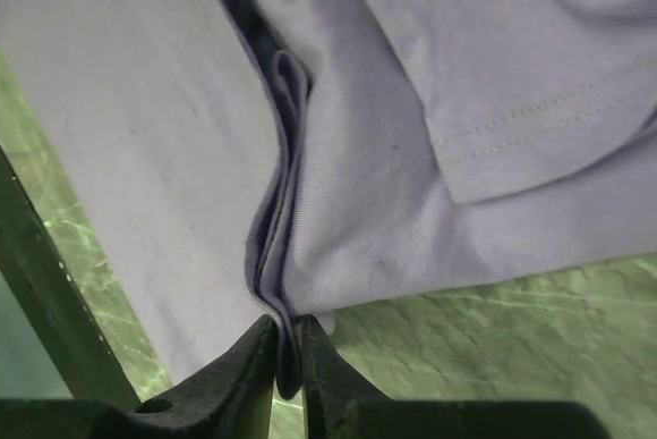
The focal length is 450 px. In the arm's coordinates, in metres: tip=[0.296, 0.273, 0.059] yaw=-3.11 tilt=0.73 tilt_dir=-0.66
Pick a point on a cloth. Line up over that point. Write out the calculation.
Cloth: at (471, 142)
Where the gripper would land: (287, 325)
Gap right in the picture ≈ 0.043 m
Gap up in the picture ≈ 0.059 m
Picture right, in the arm's axes = (cos(yaw), sin(yaw)) = (cos(-3.11), sin(-3.11)) = (-1.000, -0.032)
Picture up, in the arm's axes = (-sin(yaw), cos(yaw)) = (0.032, -1.000)
Move = gap right · picture right + gap up · picture up = 0.043 · (-1.000, -0.032) + 0.059 · (0.032, -1.000) = (-0.041, -0.060) m
Target = tip + move = (0.296, 0.273) + (-0.041, -0.060) = (0.255, 0.213) m
Length of the move = √((-0.041)² + (-0.060)²) = 0.073 m
Lined up before moving (within 0.02 m)? 0.073 ≥ 0.02, so no
